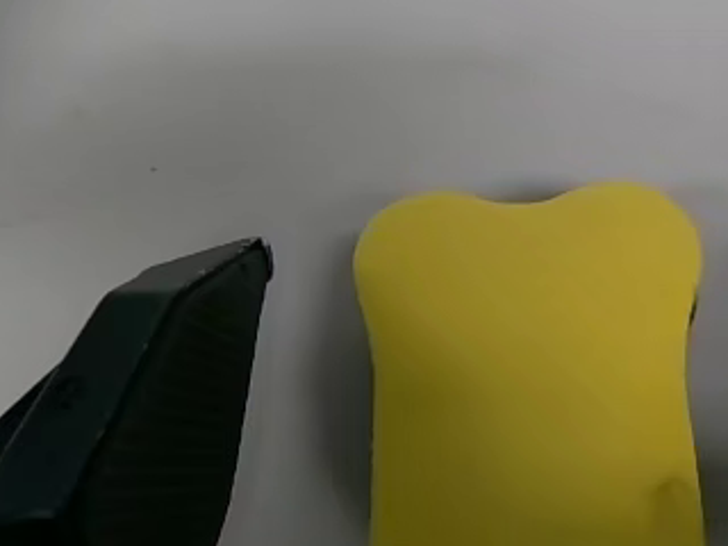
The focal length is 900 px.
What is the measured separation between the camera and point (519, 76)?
0.121 metres

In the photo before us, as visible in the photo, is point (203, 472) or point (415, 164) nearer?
point (203, 472)

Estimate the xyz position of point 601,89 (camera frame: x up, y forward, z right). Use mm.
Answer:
(25, 118, 32)

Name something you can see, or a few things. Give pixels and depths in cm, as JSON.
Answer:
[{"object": "eraser", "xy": [533, 442], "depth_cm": 8.8}]

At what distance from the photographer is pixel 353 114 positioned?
0.123 m

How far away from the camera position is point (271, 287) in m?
0.115

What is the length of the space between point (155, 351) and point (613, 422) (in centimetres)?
4.4

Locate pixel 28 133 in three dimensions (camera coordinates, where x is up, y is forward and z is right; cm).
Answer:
(2.0, 12.8, -4.6)

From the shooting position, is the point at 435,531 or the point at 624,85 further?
the point at 624,85

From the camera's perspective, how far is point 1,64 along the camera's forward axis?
0.133m

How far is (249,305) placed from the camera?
0.088 metres

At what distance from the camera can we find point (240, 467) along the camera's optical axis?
0.107m

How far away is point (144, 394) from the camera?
7.2 cm

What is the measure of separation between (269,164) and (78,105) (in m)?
0.030

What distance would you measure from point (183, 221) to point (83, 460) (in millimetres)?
59

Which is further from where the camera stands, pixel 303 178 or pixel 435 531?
pixel 303 178

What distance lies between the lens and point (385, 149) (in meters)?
0.120
